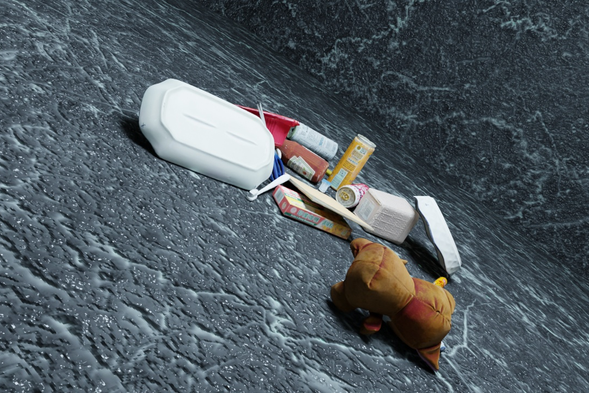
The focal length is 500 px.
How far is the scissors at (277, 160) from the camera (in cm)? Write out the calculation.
Edge pixels: (259, 102), (272, 181)
Physical size across the line of sight ≈ 15.8 cm
Apparent size = sqrt((272 - 259)^2 + (181 - 102)^2) = 80 px
Distance from the camera = focal length * physical size / apparent size = 500 * 15.8 / 80 = 98.8 cm
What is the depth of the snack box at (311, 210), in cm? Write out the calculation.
Edge pixels: (272, 194), (351, 233)
Physical size across the line of sight ≈ 17.0 cm
Apparent size = sqrt((351 - 272)^2 + (233 - 194)^2) = 88 px
Distance from the camera = focal length * physical size / apparent size = 500 * 17.0 / 88 = 96.6 cm
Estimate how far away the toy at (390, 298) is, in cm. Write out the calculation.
Edge pixels: (345, 275), (450, 329)
Physical size across the line of sight ≈ 17.5 cm
Apparent size = sqrt((450 - 345)^2 + (329 - 275)^2) = 118 px
Distance from the camera = focal length * physical size / apparent size = 500 * 17.5 / 118 = 74.2 cm
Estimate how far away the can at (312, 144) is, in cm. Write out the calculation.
Edge pixels: (291, 128), (335, 153)
Physical size across the line of sight ≈ 14.9 cm
Apparent size = sqrt((335 - 291)^2 + (153 - 128)^2) = 51 px
Distance from the camera = focal length * physical size / apparent size = 500 * 14.9 / 51 = 146.1 cm
